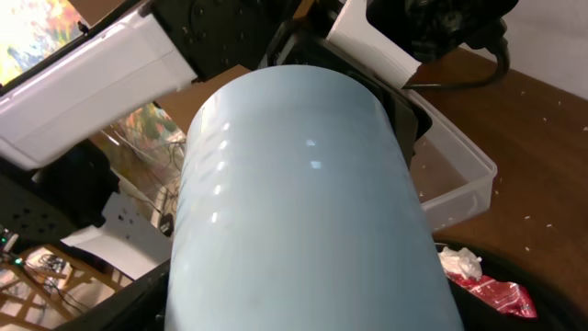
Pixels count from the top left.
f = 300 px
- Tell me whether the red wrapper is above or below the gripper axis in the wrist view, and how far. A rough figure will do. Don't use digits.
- Down twenty-five centimetres.
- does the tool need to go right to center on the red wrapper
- Yes.
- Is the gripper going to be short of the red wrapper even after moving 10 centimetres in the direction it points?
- Yes.
